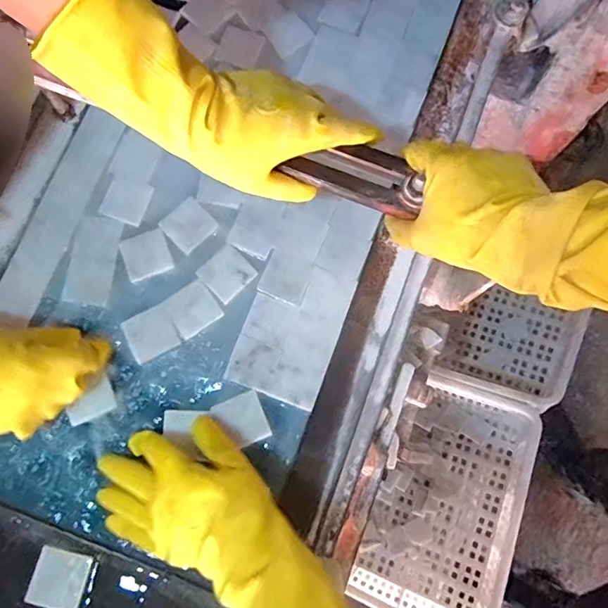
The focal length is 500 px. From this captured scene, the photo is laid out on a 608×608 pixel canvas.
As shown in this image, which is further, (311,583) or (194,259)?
(194,259)

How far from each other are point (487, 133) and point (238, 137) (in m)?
0.88

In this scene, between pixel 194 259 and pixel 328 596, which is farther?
pixel 194 259

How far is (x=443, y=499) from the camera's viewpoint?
104.3cm

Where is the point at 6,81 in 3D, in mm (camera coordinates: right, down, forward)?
(-305, -228, 510)

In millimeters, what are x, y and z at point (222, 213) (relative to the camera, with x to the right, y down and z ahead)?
(-90, -99, 544)

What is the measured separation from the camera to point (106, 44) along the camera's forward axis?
327 mm

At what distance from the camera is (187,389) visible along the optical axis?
0.52 meters

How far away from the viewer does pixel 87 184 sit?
549 millimetres

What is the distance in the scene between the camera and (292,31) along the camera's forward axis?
593 mm

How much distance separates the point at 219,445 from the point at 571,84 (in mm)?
861

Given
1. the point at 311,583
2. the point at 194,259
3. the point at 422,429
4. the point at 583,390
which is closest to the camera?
the point at 311,583

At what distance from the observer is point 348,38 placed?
0.59 meters

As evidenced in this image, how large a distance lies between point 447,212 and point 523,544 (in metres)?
1.08

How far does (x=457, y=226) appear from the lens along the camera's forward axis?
0.39m

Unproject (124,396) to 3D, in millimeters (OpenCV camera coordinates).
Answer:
(-185, 96, 515)

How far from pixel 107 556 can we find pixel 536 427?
0.78 metres

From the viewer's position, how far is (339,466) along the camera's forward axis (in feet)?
1.67

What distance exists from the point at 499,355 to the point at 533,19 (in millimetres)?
675

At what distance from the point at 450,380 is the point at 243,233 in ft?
2.01

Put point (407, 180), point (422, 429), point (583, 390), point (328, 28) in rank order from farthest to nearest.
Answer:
point (583, 390) > point (422, 429) > point (328, 28) > point (407, 180)

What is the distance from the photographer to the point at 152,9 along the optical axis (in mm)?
342

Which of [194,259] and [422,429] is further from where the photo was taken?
[422,429]
